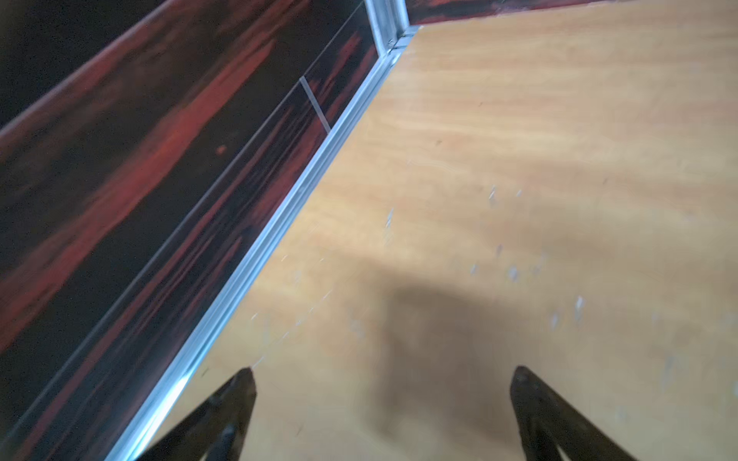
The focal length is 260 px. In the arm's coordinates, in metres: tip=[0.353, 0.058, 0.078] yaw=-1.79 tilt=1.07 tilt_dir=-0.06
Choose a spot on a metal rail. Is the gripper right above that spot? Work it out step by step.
Metal rail: at (280, 223)
Where the gripper would land: (412, 393)
Gap right in the image ~ -0.134 m
Gap up in the image ~ 0.151 m
Image right, in the arm's axes = (cos(yaw), sin(yaw)) = (cos(-1.79), sin(-1.79)) = (-0.217, -0.976)
Image up, in the arm's axes = (-sin(yaw), cos(yaw)) = (0.976, -0.217)
Move = gap right * image right + gap up * image up = -0.134 * (-0.217, -0.976) + 0.151 * (0.976, -0.217) = (0.176, 0.098) m
New position = tip + move = (0.353, 0.058) + (0.176, 0.098) = (0.529, 0.156) m
Length of the move = sqrt(0.176**2 + 0.098**2) = 0.201 m
Lined up (within 0.02 m)? 0.201 >= 0.02, so no
